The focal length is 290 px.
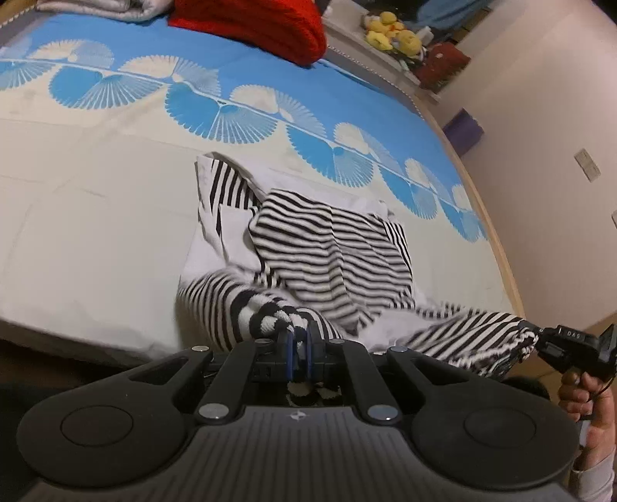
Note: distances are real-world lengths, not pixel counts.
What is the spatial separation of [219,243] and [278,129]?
36.6cm

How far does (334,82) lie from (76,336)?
1.13 metres

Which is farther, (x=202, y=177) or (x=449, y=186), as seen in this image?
(x=449, y=186)

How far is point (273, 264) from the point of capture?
40.2cm

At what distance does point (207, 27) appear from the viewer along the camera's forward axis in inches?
27.14

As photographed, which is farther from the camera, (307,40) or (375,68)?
(375,68)

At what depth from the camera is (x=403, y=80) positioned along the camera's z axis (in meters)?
1.40

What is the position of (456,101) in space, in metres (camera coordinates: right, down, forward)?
(0.974, -0.975, 1.399)

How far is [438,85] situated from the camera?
54.52 inches

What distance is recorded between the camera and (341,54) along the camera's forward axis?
121.5cm

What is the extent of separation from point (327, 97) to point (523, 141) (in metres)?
1.22

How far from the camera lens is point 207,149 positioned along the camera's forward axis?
1.580 ft

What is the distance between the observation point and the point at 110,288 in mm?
296

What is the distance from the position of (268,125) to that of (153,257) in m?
0.42

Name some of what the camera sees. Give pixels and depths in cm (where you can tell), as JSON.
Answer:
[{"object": "bed sheet", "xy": [96, 216], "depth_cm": 32.1}, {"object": "black-and-white striped garment", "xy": [328, 247]}, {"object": "blue fan-patterned band", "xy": [239, 112]}]

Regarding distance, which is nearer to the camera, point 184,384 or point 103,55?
point 184,384

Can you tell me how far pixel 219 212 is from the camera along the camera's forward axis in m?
0.42

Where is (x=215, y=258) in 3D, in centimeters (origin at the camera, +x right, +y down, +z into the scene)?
(-11.7, 0.1, 38.1)
